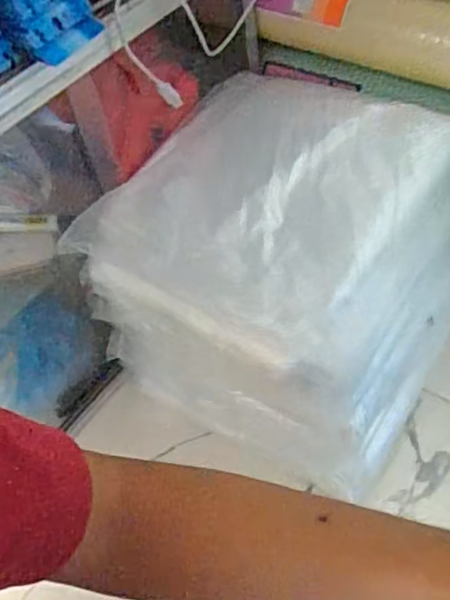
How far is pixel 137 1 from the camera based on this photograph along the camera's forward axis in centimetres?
42.9

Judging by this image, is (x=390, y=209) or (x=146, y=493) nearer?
(x=146, y=493)

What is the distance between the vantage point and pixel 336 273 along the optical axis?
1.281 feet

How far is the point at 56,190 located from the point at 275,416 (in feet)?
0.886

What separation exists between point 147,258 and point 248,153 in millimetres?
119

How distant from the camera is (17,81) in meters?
0.376

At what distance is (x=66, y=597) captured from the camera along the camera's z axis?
0.478 m

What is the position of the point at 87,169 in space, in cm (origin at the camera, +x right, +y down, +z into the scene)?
(-11.7, -11.1, 52.0)

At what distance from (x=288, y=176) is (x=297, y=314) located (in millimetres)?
126

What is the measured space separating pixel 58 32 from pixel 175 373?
0.274 meters

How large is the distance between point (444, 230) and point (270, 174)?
0.482 ft

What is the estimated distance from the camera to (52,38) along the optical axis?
37.9 centimetres

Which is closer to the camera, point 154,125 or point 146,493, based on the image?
point 146,493

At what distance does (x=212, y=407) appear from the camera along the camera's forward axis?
52.1 centimetres

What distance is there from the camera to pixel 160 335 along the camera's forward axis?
0.494m

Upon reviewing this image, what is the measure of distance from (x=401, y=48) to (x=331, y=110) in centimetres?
8.2

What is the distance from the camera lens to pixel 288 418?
0.468m

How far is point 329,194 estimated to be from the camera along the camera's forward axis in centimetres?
43.2

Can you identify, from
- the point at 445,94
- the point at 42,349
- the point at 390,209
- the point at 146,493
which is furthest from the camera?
the point at 42,349

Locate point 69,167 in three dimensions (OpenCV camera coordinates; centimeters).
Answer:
(-13.4, -11.4, 52.5)

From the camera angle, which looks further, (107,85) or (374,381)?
(107,85)

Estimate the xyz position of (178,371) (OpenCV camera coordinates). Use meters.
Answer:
(-0.040, 0.062, 0.513)

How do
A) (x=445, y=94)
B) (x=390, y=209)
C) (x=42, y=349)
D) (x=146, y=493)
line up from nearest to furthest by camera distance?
1. (x=146, y=493)
2. (x=390, y=209)
3. (x=445, y=94)
4. (x=42, y=349)
